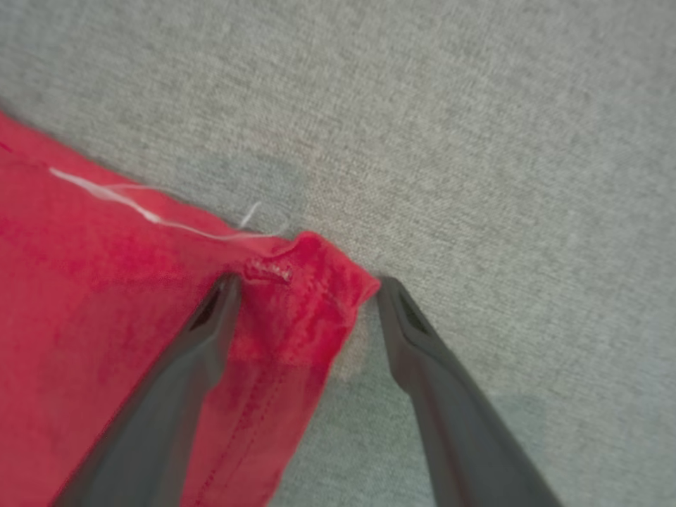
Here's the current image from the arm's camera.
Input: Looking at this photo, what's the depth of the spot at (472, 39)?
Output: Looking through the camera, the spot at (472, 39) is about 0.100 m away.
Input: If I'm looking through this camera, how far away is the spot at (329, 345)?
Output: Seen from the camera, the spot at (329, 345) lies at a depth of 0.099 m.
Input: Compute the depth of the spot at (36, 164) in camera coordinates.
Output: The picture puts the spot at (36, 164) at a depth of 0.077 m.
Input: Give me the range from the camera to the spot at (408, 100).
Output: The spot at (408, 100) lies at roughly 0.098 m from the camera.
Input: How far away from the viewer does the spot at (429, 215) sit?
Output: In camera coordinates, the spot at (429, 215) has a depth of 0.104 m.
